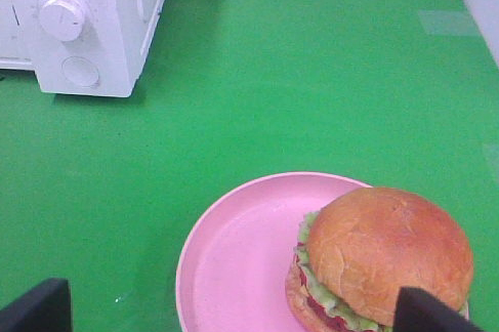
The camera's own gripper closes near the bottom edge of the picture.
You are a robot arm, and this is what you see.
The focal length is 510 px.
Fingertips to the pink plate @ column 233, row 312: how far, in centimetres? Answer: That's about 27.3 centimetres.
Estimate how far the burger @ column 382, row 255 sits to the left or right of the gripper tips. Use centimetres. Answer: About 9.3 centimetres to the right.
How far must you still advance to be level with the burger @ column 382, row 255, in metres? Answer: Around 0.178 metres to go.
